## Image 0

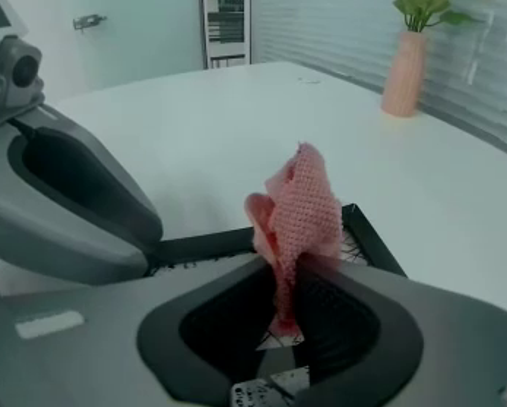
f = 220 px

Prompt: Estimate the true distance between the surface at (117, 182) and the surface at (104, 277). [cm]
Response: 5.8 cm

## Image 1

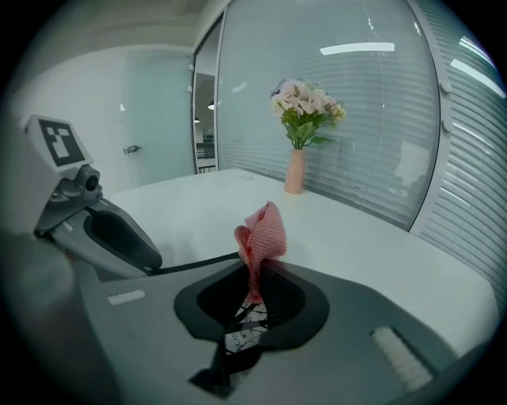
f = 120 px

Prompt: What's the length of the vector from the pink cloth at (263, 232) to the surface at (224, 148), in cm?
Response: 80.5 cm

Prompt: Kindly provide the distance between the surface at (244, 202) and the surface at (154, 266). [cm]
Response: 21.8 cm

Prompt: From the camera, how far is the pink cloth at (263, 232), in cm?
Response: 10.3 cm

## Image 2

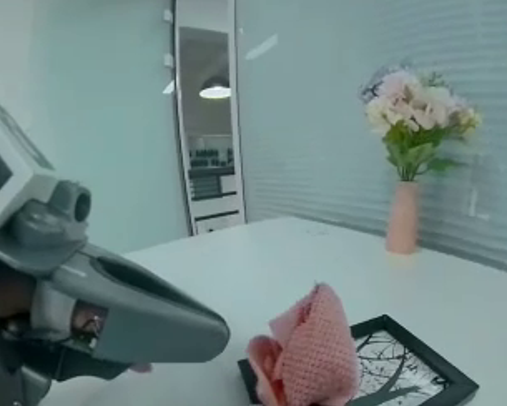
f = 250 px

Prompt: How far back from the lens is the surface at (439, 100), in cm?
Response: 28.1 cm

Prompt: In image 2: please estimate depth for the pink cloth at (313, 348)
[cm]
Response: 9.1 cm

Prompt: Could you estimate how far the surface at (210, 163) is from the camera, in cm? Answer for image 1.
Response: 191.6 cm

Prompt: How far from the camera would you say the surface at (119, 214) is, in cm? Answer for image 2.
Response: 160.1 cm

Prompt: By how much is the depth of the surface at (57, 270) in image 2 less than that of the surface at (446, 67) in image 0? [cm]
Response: 12.9 cm

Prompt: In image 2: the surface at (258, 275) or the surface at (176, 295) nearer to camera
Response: the surface at (176, 295)

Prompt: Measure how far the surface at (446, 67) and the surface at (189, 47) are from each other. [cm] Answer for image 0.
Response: 165.4 cm

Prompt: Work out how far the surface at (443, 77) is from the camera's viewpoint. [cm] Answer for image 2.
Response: 38.6 cm

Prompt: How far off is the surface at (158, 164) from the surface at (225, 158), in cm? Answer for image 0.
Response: 6.7 cm

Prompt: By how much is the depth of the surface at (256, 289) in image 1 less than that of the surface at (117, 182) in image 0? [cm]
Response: 2.9 cm

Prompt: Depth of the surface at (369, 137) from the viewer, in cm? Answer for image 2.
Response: 53.9 cm

